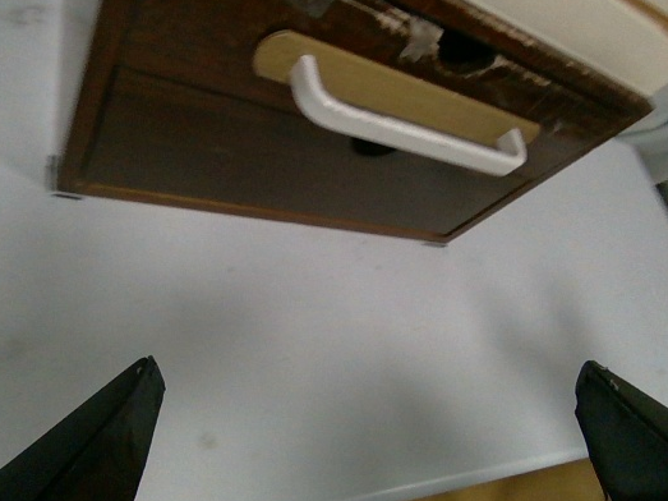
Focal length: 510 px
The surface at (116, 398) — depth?
Answer: 0.082 meters.
is the camera less than 0.6 meters away from the surface at (479, 401)
True or false?
Answer: True.
How far from the camera would you say the surface at (219, 156) is?
Answer: 0.302 meters.
Would you say the surface at (165, 329) lies more than 0.23 meters from where the camera is? True or false?
Answer: True.
the surface at (519, 58) further from lens than the surface at (390, 165)
True or false?
Answer: False.
Depth estimate for the surface at (41, 46), please.
Answer: 0.354 meters.
Measure the surface at (519, 58) to the surface at (479, 401), straight line.
Answer: 0.283 meters.
Tell me how far it is between the surface at (390, 165) and the surface at (41, 46).
Answer: 0.262 meters.
